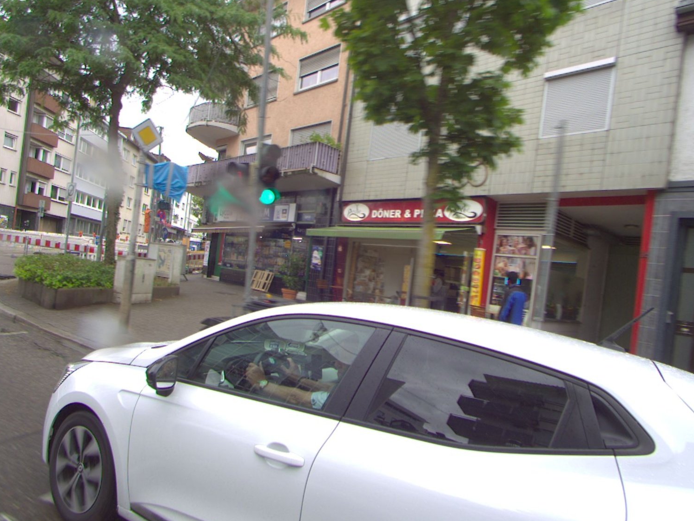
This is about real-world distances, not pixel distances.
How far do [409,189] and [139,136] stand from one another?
8.12m

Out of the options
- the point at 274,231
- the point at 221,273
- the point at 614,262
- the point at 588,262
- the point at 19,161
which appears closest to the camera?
the point at 588,262

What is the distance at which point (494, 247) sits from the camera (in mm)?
12507

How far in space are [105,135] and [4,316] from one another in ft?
28.2

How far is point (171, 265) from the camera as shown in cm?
1338

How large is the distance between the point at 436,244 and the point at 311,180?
11509mm

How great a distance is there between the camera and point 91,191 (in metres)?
51.1

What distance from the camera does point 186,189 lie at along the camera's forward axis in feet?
27.1

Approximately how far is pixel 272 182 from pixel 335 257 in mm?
9582

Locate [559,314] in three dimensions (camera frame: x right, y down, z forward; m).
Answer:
(5.62, 1.39, 12.20)

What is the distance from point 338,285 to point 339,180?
3462mm

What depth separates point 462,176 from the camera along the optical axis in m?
4.93

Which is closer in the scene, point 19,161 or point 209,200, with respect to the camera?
point 209,200

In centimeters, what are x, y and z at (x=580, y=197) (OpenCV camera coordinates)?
(545, -142, 1088)

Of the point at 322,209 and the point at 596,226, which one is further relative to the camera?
the point at 322,209

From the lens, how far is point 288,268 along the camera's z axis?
1557cm

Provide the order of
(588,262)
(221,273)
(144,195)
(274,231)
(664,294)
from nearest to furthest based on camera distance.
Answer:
(664,294) → (588,262) → (274,231) → (221,273) → (144,195)

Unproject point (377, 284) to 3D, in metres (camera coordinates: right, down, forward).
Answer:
(0.99, 0.75, 14.94)

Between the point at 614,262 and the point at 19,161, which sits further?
the point at 19,161

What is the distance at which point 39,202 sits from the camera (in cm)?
4168

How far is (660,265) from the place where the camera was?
9259 mm

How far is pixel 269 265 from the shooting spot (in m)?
20.9

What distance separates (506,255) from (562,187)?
850cm
